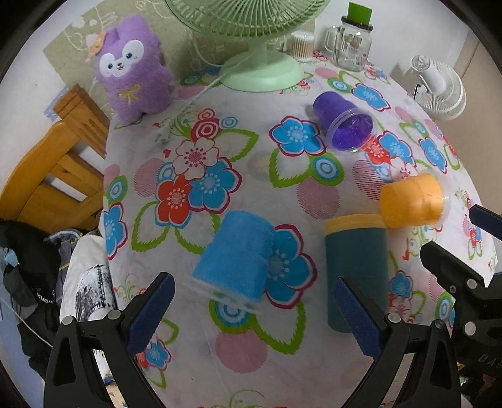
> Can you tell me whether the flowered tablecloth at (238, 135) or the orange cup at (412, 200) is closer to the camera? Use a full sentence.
Of the flowered tablecloth at (238, 135) and the orange cup at (412, 200), the lower depth value goes to the orange cup.
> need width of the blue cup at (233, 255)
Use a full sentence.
Measured across, the blue cup at (233, 255) comes to 56 millimeters.
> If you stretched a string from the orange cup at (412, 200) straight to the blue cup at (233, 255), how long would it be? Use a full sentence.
Between the orange cup at (412, 200) and the blue cup at (233, 255), the distance is 198 millimeters.
